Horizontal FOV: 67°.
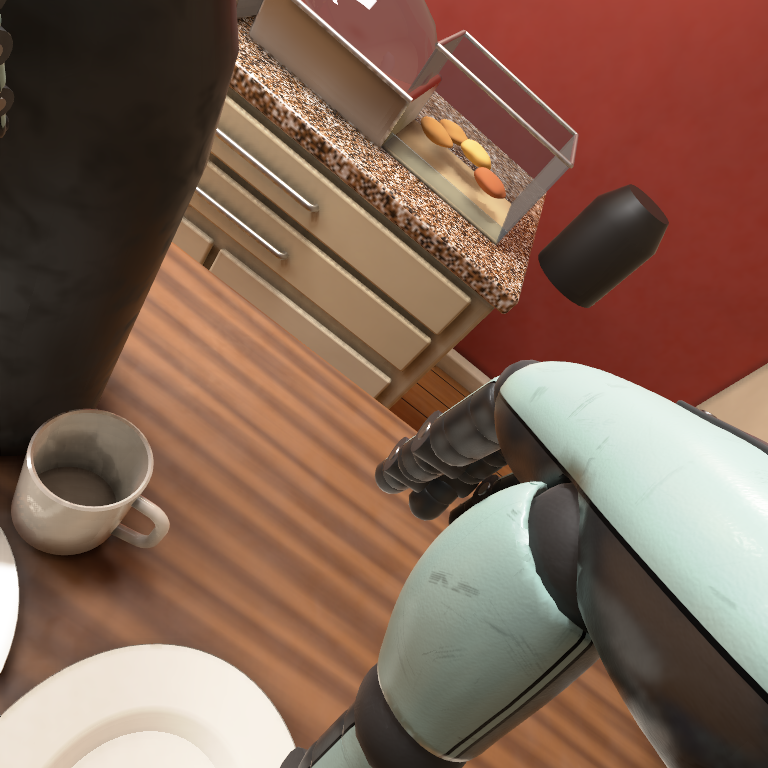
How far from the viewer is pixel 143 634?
487 mm

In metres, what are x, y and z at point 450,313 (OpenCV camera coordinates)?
(0.142, -0.150, 1.237)

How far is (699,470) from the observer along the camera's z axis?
0.237 feet

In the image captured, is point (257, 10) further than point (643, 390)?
Yes

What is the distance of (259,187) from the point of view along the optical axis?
1.203 m

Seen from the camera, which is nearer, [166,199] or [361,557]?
[166,199]

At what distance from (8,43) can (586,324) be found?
230.7 centimetres

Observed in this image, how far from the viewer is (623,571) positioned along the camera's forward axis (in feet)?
0.227

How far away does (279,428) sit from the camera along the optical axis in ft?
2.288

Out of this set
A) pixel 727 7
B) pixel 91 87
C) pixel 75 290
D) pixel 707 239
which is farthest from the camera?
pixel 707 239

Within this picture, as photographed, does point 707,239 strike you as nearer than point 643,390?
No

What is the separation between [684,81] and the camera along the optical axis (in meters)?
1.763

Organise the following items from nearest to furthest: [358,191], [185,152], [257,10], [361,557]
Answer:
1. [185,152]
2. [361,557]
3. [358,191]
4. [257,10]

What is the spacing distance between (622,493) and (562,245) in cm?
132.6

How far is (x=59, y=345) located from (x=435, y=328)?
92.6cm

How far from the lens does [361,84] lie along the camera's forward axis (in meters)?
1.141

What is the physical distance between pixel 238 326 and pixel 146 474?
0.325 meters

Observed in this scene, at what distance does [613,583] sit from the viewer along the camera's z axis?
0.230 feet

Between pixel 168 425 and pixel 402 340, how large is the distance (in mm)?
762

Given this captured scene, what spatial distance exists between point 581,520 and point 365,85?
1.221 m

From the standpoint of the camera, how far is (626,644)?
0.066 m

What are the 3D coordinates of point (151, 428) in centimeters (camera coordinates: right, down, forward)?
(-24.1, 4.6, 60.1)

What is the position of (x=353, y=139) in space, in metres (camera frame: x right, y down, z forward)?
(-0.061, -0.492, 1.167)
